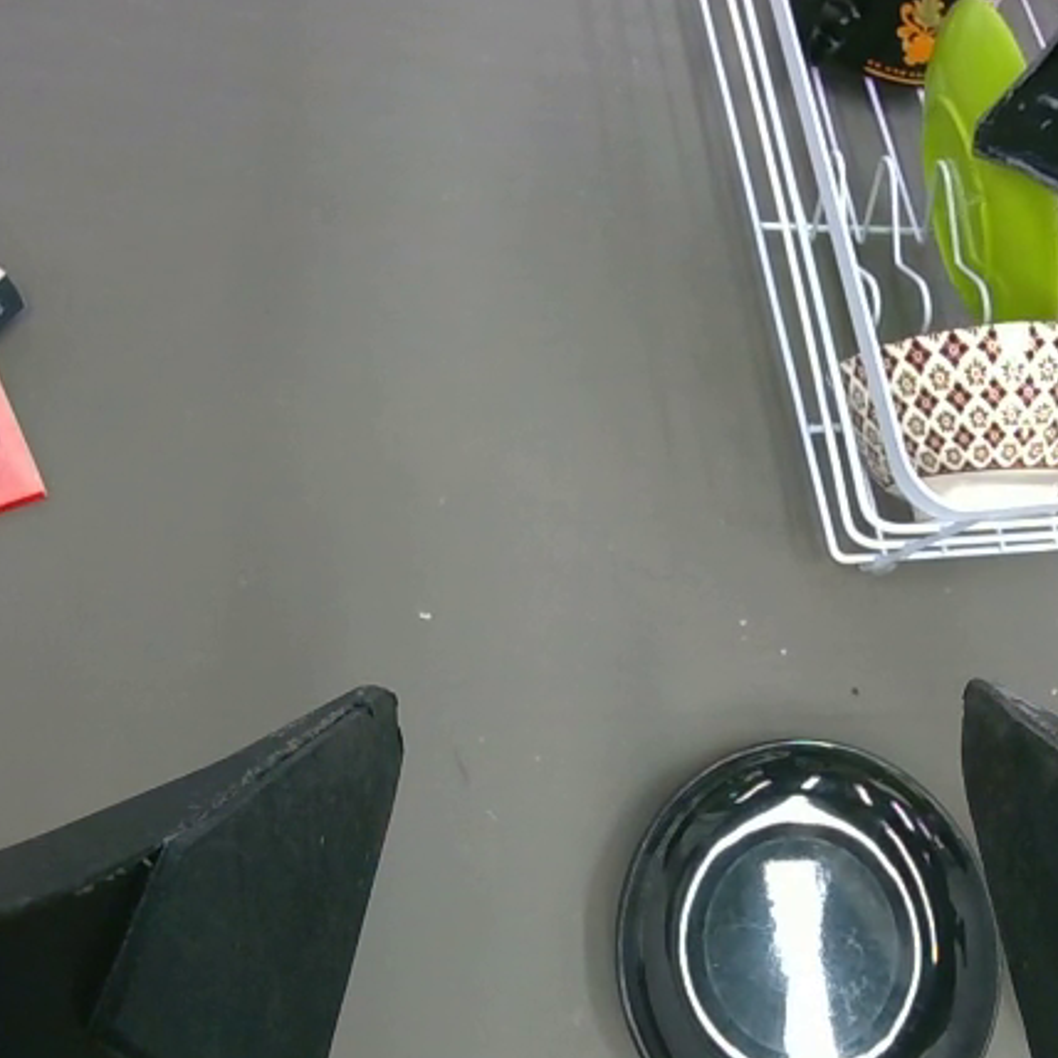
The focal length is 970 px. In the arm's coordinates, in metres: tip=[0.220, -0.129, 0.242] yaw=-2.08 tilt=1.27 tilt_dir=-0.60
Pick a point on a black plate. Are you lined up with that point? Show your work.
Black plate: at (809, 940)
Going straight down, the gripper lands at: (517, 863)
Error right in the picture ≈ 0.110 m
Error up in the picture ≈ -0.025 m
Picture right, in the arm's axes = (cos(yaw), sin(yaw)) = (cos(-2.08), sin(-2.08)) = (-0.487, -0.873)
Picture up, in the arm's axes = (-sin(yaw), cos(yaw)) = (0.873, -0.487)
Move = error right × picture right + error up × picture up = 0.110 × (-0.487, -0.873) + (-0.025) × (0.873, -0.487) = (-0.075, -0.084) m
New position = tip + move = (0.220, -0.129) + (-0.075, -0.084) = (0.145, -0.213) m
Length of the move = √((-0.075)² + (-0.084)²) = 0.113 m
Lined up (within 0.02 m)? 0.113 ≥ 0.02, so no
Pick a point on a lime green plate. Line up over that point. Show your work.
Lime green plate: at (1007, 211)
Going straight down, the gripper lands at: (517, 863)
Error right in the picture ≈ 0.162 m
Error up in the picture ≈ 0.236 m
Picture right, in the arm's axes = (cos(yaw), sin(yaw)) = (cos(-2.08), sin(-2.08)) = (-0.487, -0.873)
Picture up, in the arm's axes = (-sin(yaw), cos(yaw)) = (0.873, -0.487)
Move = error right × picture right + error up × picture up = 0.162 × (-0.487, -0.873) + 0.236 × (0.873, -0.487) = (0.127, -0.256) m
New position = tip + move = (0.220, -0.129) + (0.127, -0.256) = (0.347, -0.385) m
Length of the move = √(0.127² + (-0.256)²) = 0.286 m
Lined up before moving (within 0.02 m)? 0.286 ≥ 0.02, so no
